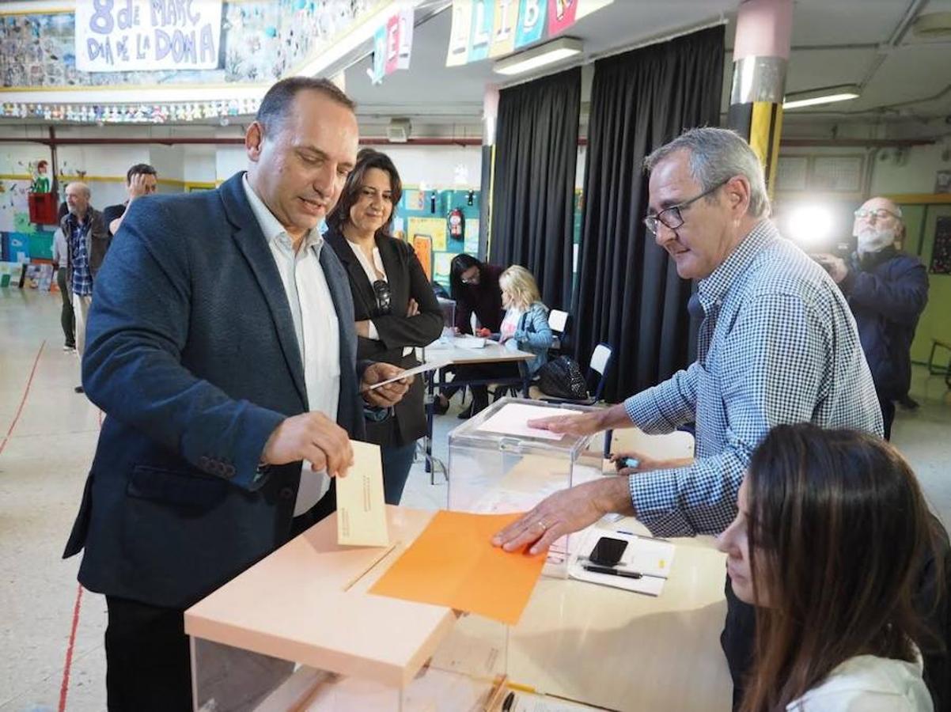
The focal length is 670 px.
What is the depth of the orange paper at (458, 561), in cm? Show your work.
Edge pixels: (371, 592), (545, 555)
Physical size parallel to the image plane ≈ 23.9 cm
Size in pixels = √((545 − 371)² + (592 − 555)²) = 178 px
Distance = focal length × physical size / size in pixels = 670 × 23.9 / 178 = 90.0 cm
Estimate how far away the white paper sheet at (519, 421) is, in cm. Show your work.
Edge pixels: (476, 429), (580, 412)
Physical size parallel to the image plane ≈ 25.0 cm
Size in pixels = √((580 − 476)² + (429 − 412)²) = 105 px
Distance = focal length × physical size / size in pixels = 670 × 25.0 / 105 = 159.5 cm
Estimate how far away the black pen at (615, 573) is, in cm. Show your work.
Edge pixels: (582, 566), (642, 576)
Physical size parallel to the image plane ≈ 13.4 cm
Size in pixels = √((642 − 582)² + (576 − 566)²) = 61 px
Distance = focal length × physical size / size in pixels = 670 × 13.4 / 61 = 147.2 cm
